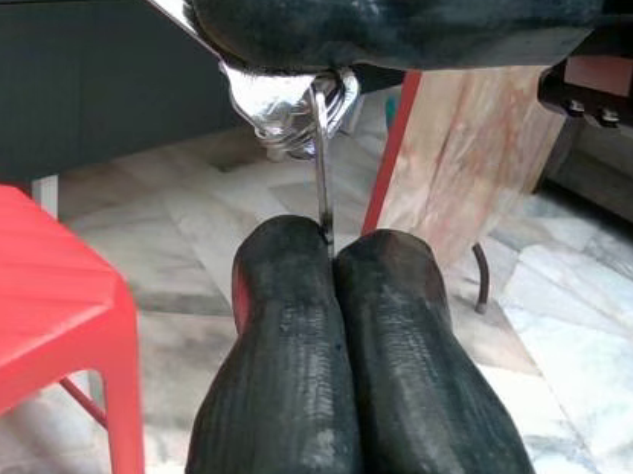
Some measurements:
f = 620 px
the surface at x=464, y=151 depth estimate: 927 millimetres
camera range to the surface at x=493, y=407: 63 millimetres
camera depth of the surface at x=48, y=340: 537 millimetres
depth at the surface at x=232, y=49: 96 millimetres
